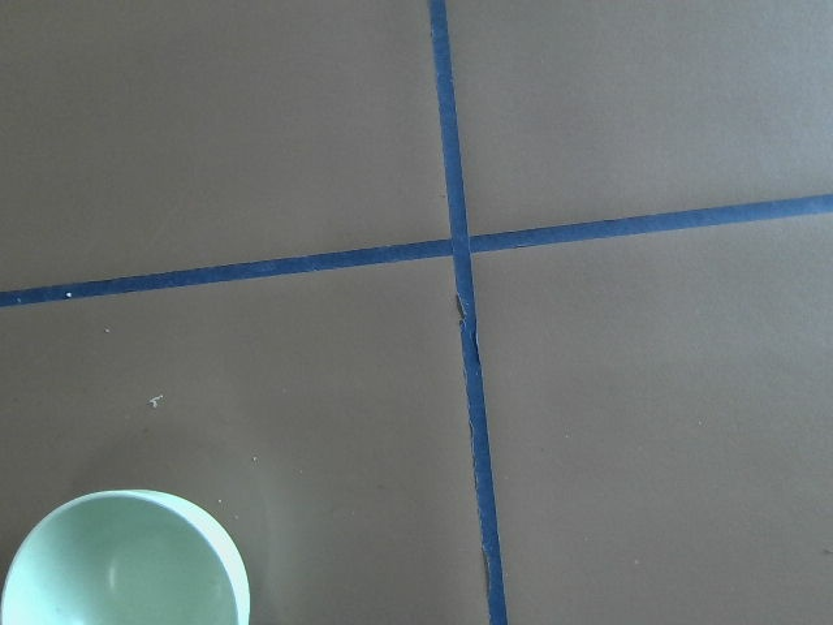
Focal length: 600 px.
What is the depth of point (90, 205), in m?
0.39
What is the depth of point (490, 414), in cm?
35.6
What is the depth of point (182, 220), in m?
0.38
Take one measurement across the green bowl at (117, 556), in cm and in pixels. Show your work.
Actual size ≈ 12.0 cm
Edges: (14, 557), (240, 557)
Size in pixels = 240 - 14 = 226 px
